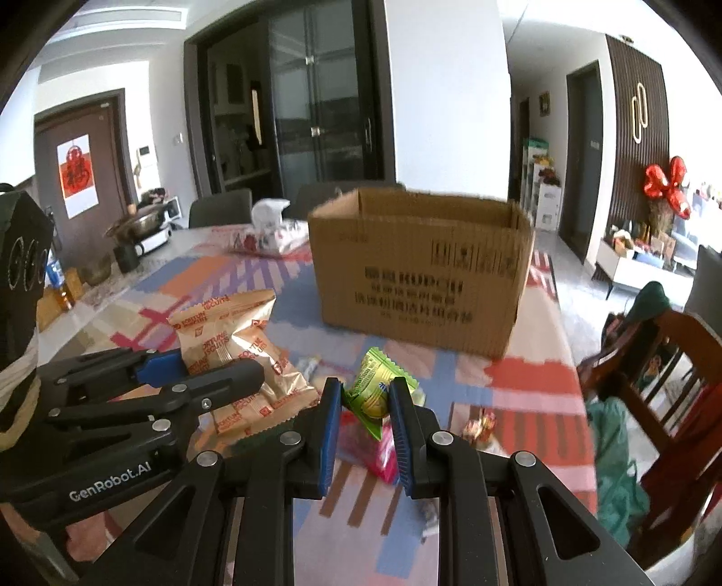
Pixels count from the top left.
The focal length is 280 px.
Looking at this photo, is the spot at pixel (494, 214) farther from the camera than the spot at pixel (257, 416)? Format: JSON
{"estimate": true}
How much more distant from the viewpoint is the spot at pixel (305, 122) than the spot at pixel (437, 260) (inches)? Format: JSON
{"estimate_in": 44.8}
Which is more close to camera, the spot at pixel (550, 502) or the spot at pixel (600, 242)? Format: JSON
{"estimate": "spot at pixel (550, 502)"}
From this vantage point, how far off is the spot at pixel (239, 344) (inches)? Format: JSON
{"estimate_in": 5.2}
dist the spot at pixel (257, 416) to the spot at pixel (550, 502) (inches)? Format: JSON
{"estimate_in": 5.6}
